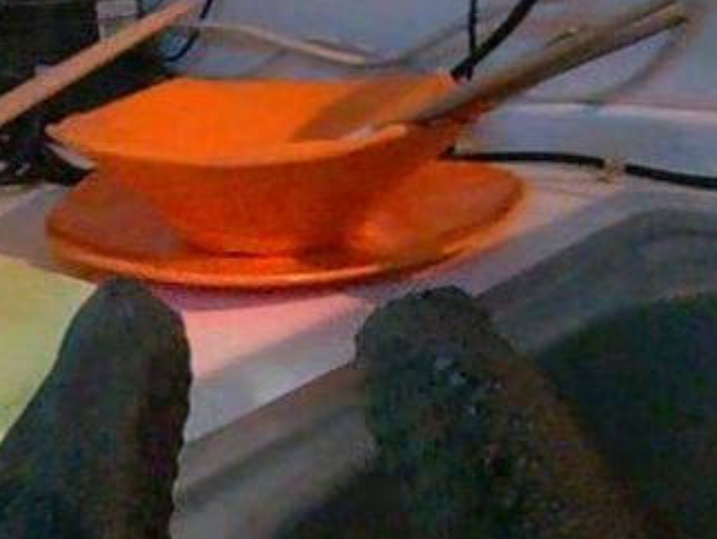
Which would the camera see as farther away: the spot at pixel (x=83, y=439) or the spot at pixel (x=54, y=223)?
spot at pixel (x=54, y=223)
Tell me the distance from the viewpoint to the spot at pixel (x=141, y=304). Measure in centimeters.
10
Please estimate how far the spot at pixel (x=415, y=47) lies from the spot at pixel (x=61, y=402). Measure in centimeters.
48
